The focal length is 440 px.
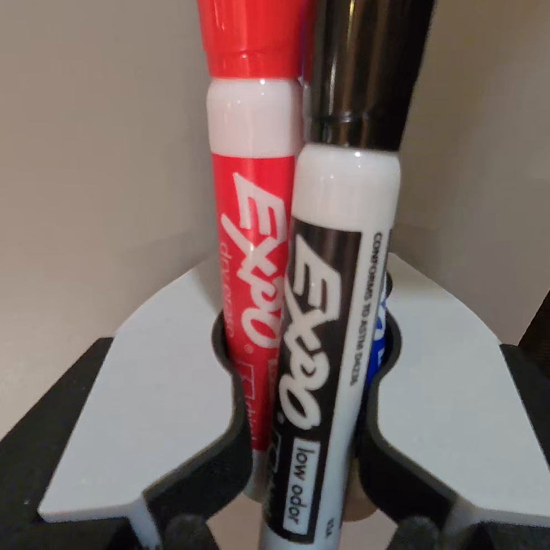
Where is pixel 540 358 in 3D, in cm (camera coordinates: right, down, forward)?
(15.5, 4.9, 24.4)

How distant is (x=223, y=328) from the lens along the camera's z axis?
0.345 feet

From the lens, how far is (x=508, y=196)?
151 millimetres

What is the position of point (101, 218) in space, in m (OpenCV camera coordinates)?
(-0.052, -0.017, 0.141)

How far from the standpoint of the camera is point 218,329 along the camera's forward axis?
0.328ft

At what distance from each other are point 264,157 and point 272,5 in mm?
21

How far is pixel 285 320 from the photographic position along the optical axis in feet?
0.251

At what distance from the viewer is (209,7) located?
6.7 cm

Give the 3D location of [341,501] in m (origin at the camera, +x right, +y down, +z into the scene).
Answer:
(0.014, 0.045, 0.086)

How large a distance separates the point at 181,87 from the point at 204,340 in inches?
3.08

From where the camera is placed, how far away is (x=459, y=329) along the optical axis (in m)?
0.094

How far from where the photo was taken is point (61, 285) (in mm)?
146

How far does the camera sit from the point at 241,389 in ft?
0.271

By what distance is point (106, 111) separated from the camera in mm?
133
